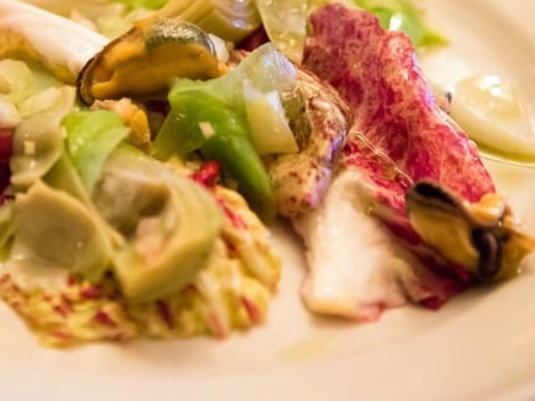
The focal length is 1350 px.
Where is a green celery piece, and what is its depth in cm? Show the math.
Pixel: (215, 139)
Endpoints: (170, 92), (272, 214)
Apparent size = √((272 − 170)² + (214 − 92)²) = 159 px
True size ≈ 4.1 cm
Depth = focal length × true size ÷ apparent size = 1350 × 4.1 ÷ 159 = 34.8 cm
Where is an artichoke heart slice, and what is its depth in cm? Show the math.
Pixel: (161, 228)
Endpoints: (158, 161), (166, 296)
Apparent size = √((166 − 158)² + (296 − 161)²) = 135 px
True size ≈ 3.1 cm
Depth = focal length × true size ÷ apparent size = 1350 × 3.1 ÷ 135 = 31.0 cm
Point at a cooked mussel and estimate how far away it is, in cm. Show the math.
Pixel: (148, 60)
Endpoints: (77, 83), (212, 41)
Apparent size = √((212 − 77)² + (83 − 41)²) = 141 px
True size ≈ 3.7 cm
Depth = focal length × true size ÷ apparent size = 1350 × 3.7 ÷ 141 = 35.4 cm
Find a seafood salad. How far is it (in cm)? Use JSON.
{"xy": [159, 137], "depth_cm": 35.3}
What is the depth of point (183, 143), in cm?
35.1
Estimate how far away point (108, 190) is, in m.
0.332
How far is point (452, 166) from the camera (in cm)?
34.5
